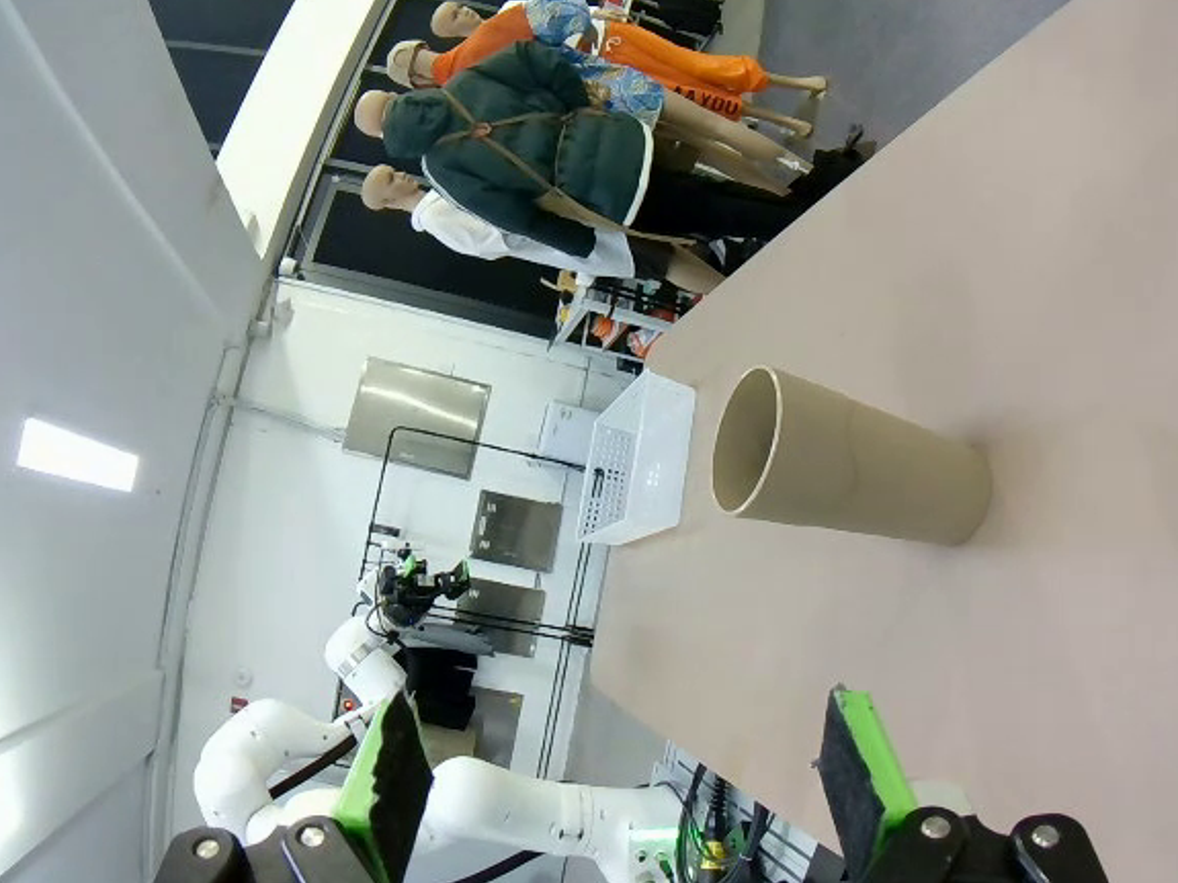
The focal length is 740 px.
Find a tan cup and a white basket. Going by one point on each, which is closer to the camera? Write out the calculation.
Tan cup: at (808, 455), depth ≈ 37.6 cm
White basket: at (644, 429), depth ≈ 95.5 cm
Depths: 37.6 < 95.5
Answer: tan cup
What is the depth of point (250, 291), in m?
3.724
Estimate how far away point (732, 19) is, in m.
4.159
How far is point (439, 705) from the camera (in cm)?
389.7
